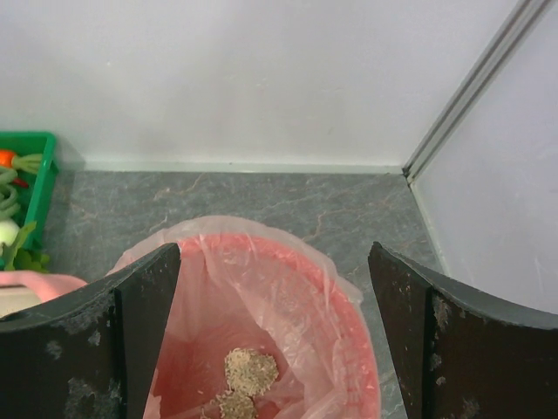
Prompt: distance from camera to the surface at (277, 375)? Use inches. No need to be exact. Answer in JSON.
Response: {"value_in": 18}

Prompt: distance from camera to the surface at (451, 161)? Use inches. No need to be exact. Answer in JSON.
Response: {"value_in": 26}

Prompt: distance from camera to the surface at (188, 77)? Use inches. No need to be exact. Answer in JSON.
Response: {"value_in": 21}

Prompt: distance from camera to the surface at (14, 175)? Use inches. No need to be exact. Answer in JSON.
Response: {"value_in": 20}

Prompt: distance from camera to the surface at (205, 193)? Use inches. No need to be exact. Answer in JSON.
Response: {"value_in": 25}

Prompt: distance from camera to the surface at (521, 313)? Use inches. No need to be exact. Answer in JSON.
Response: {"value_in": 3}

